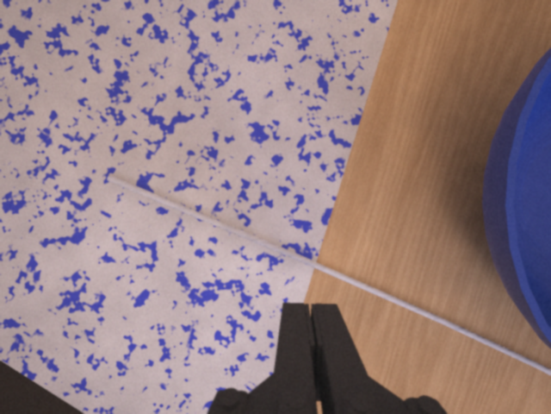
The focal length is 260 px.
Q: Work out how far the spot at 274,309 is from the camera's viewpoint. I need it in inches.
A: around 5.5in
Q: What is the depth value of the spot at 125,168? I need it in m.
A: around 0.135m
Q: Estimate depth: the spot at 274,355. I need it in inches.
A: around 5.5in
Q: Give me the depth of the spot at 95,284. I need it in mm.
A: around 136mm
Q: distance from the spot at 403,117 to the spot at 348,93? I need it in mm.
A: around 32mm
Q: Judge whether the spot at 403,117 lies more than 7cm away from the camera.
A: yes
